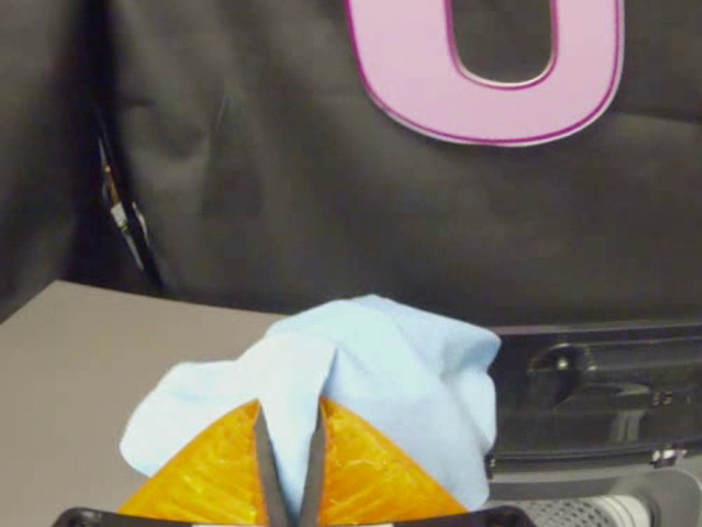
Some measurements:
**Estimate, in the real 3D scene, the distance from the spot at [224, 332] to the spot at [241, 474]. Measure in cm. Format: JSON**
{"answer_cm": 25.8}

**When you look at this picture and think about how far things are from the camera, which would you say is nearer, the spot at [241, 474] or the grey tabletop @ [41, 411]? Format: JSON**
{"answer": "spot at [241, 474]"}

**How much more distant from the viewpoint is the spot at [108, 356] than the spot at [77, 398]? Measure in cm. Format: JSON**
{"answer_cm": 4.1}

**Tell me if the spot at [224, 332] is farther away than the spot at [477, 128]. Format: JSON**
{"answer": false}

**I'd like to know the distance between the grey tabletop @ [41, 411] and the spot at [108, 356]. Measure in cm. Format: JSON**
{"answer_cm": 7.7}

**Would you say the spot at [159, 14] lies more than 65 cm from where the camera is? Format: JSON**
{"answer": false}

